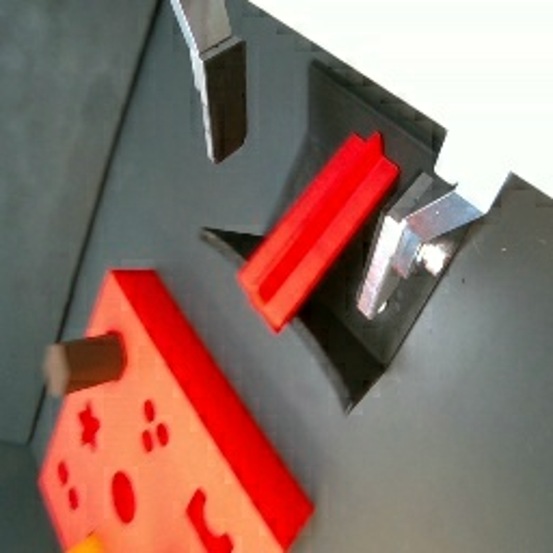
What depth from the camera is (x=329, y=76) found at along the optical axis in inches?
8.16

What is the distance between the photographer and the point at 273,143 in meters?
0.272

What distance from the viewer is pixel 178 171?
1.078 feet

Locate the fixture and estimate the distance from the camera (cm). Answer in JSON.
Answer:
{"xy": [357, 357], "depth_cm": 20.9}

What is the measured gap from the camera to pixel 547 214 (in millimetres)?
182

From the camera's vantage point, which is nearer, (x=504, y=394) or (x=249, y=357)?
(x=504, y=394)

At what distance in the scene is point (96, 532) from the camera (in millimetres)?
325

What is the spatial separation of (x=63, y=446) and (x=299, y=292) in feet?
1.043

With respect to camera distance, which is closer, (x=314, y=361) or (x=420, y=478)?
(x=420, y=478)

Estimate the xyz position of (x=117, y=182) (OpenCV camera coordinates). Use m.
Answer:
(-0.171, -0.081, 0.379)

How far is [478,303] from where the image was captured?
0.200 meters

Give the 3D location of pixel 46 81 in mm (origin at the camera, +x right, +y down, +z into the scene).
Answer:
(-226, -150, 339)

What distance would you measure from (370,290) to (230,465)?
0.529ft

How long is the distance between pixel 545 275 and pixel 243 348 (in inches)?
8.25

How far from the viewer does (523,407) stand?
189 mm

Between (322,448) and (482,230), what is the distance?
0.155 metres

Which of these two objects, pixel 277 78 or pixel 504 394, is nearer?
pixel 504 394

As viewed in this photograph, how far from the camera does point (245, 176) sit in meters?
0.287
